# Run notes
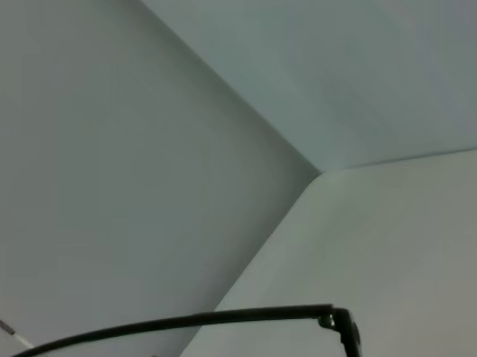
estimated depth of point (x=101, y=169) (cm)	73.7
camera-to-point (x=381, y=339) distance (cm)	52.7
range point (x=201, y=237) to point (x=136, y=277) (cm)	8.9
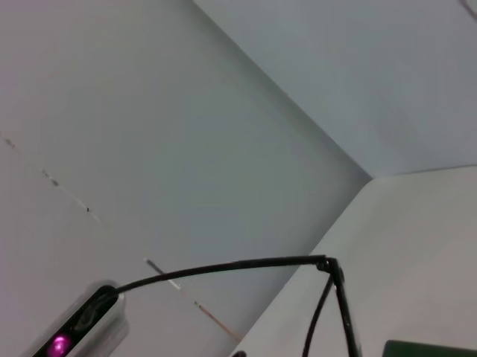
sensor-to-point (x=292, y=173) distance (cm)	79.4
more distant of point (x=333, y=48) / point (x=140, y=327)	point (x=140, y=327)
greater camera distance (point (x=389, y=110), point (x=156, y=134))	point (x=156, y=134)
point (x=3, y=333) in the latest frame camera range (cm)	66.8
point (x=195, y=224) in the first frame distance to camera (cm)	78.3
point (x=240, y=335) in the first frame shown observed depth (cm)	71.3
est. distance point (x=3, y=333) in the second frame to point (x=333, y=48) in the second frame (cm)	61.9
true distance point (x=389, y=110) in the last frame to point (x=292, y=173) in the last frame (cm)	22.6
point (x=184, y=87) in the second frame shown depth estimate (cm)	73.7
